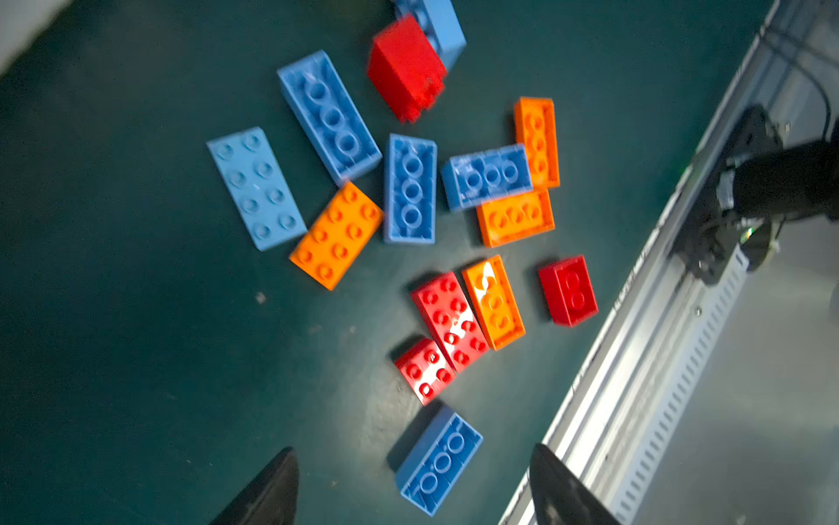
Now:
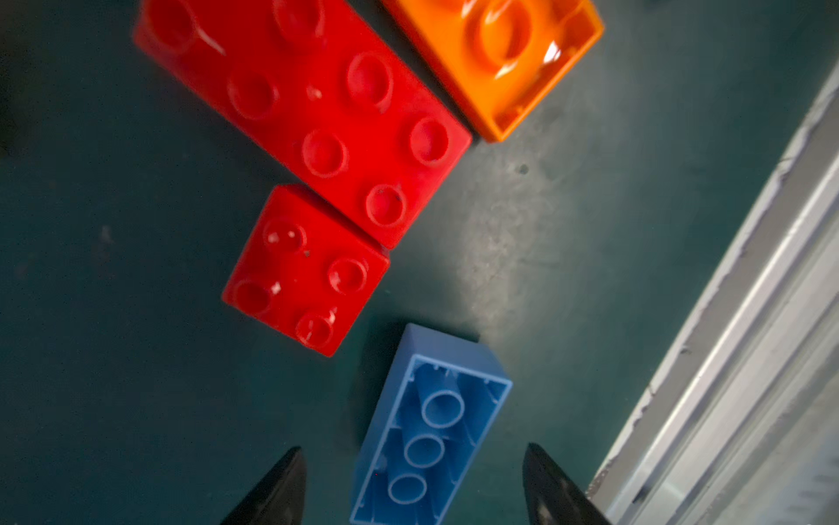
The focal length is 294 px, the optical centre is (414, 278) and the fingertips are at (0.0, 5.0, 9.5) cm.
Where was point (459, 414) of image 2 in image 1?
[460, 446]
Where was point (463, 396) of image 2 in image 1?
[464, 438]
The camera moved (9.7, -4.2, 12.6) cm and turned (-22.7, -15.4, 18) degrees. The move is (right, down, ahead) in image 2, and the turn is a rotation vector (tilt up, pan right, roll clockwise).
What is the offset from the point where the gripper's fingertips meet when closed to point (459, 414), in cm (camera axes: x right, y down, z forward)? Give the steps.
Match in image 1: (460, 446)
Lens distortion: small, but non-square pixels can throw off triangulation
Estimated depth: about 9.0 cm
Right of the camera: about 1.4 cm
Down from the camera: about 3.9 cm
Offset = (right, down, depth) - fingertips = (1.4, 3.9, 9.0) - (0.0, 5.0, 9.5) = (1.4, -1.1, -0.5) cm
Between the fingers? maybe
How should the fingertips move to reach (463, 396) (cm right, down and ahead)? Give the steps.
Match in image 1: (464, 438)
Lens distortion: small, but non-square pixels can throw off triangulation
Estimated depth: about 9.9 cm
Right of the camera: about 1.6 cm
Down from the camera: about 3.7 cm
Offset = (right, down, depth) - fingertips = (1.6, 3.7, 9.9) - (0.0, 5.0, 9.5) = (1.6, -1.3, 0.4) cm
Between the fingers? maybe
